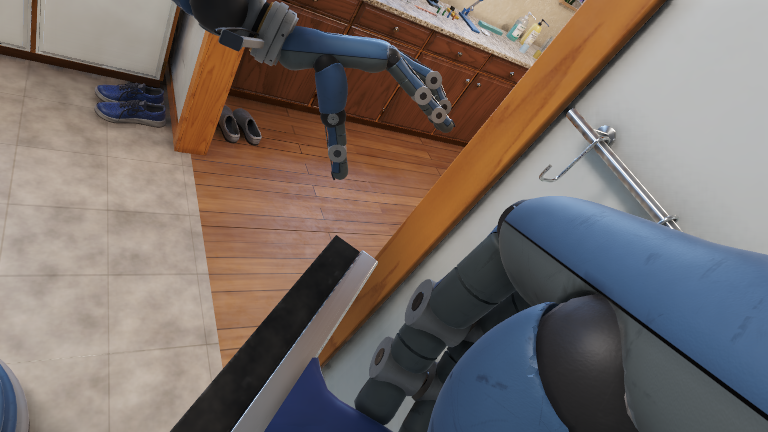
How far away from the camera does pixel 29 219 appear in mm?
1630

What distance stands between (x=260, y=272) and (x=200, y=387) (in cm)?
55.2

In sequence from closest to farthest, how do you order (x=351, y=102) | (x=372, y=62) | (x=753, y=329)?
(x=753, y=329) < (x=372, y=62) < (x=351, y=102)

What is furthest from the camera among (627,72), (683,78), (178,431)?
(627,72)

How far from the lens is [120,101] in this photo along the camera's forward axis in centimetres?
214.1

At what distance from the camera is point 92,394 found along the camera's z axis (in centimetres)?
138.3

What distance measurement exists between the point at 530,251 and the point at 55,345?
169.9cm

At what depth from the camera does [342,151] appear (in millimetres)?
704

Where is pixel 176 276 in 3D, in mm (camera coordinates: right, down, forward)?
(-802, 234, 1770)

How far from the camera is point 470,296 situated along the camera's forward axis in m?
0.213

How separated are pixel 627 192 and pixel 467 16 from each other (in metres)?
3.032

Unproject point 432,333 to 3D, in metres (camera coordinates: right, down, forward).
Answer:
(0.025, 0.061, 0.237)

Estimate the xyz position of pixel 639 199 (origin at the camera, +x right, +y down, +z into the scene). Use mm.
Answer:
(232, -15, 415)

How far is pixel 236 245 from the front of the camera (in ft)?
6.587

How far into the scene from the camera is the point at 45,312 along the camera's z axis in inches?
57.60

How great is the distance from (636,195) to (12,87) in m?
2.444

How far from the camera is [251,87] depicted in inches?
102.82

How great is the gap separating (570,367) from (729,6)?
1.493ft

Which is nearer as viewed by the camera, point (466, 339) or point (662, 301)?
point (662, 301)

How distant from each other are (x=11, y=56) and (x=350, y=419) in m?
2.603

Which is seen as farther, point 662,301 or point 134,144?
point 134,144

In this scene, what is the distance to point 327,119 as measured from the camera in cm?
67.8
